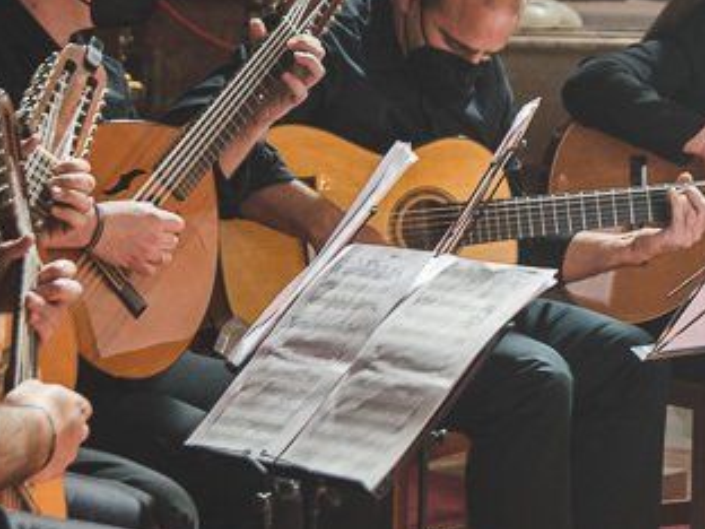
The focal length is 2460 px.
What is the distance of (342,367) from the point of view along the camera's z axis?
3.16 m

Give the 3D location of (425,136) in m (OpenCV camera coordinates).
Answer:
(0.14, -0.24, 4.61)

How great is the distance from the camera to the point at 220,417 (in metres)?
3.20

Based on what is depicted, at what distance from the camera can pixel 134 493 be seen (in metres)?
3.47

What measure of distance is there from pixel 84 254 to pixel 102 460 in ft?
1.01

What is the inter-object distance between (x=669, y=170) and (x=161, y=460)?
143 cm

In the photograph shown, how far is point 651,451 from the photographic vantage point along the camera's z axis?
4510 millimetres

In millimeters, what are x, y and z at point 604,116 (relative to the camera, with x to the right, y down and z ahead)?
(501, -295, 4874)

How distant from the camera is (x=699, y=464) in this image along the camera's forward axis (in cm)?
490

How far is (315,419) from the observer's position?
3.11 m

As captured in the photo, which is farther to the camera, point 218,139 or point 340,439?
point 218,139

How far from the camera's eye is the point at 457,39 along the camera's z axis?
179 inches

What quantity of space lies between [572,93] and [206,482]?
4.65ft

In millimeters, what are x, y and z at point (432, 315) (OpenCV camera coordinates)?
(104, 66, 3184)

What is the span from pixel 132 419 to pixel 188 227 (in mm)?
340

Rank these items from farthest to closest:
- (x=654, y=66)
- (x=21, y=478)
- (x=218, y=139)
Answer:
(x=654, y=66)
(x=218, y=139)
(x=21, y=478)

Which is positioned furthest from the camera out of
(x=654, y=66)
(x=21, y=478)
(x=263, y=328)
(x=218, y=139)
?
(x=654, y=66)

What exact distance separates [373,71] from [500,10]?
0.27m

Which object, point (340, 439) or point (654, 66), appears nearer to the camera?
point (340, 439)

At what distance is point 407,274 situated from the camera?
10.7 feet

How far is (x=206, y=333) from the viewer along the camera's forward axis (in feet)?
14.8

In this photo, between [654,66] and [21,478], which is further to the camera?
[654,66]

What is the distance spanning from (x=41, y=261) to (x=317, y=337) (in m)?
0.47
